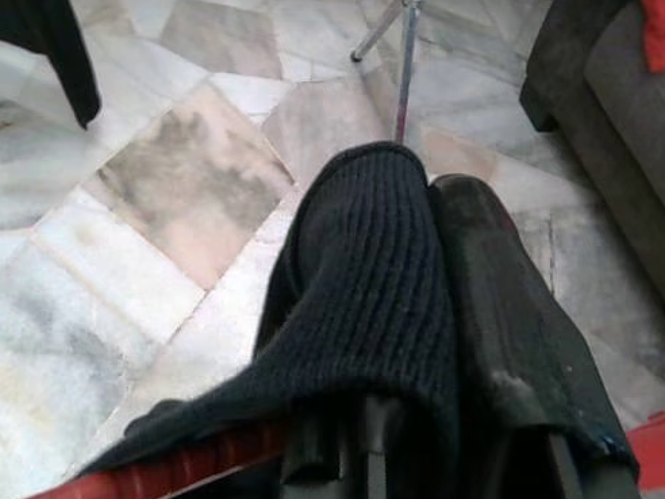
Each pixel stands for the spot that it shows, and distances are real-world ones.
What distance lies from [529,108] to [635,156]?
0.391 m

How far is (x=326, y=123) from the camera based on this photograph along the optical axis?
1.180 metres

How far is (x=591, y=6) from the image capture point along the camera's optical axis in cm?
105.8

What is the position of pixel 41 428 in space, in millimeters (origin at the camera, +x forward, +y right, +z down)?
(775, -392, 240)

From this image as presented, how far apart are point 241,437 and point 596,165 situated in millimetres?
1212

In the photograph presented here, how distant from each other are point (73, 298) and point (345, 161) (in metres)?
0.885

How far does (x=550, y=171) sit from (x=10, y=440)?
1.140 metres

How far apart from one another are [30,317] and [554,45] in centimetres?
115.9

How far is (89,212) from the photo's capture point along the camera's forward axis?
958mm

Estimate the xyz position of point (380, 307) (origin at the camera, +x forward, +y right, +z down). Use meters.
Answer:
(0.063, 0.006, 0.007)

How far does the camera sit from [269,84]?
1.211m

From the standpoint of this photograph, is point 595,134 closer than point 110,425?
No

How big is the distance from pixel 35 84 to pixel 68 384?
0.622 meters

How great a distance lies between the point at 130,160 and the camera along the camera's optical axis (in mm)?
1031

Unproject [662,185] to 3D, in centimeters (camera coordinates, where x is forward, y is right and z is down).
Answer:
(93.5, 59.3, -11.3)

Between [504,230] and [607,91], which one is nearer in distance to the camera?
[504,230]

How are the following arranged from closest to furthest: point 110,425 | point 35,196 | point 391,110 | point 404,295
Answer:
point 404,295 → point 110,425 → point 35,196 → point 391,110

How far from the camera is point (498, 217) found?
0.081 meters

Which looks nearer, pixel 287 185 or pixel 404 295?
pixel 404 295

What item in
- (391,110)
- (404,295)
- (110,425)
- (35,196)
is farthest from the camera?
(391,110)

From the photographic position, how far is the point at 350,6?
1432mm

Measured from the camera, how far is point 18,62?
110.8cm

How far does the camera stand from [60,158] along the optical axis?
100.5 cm
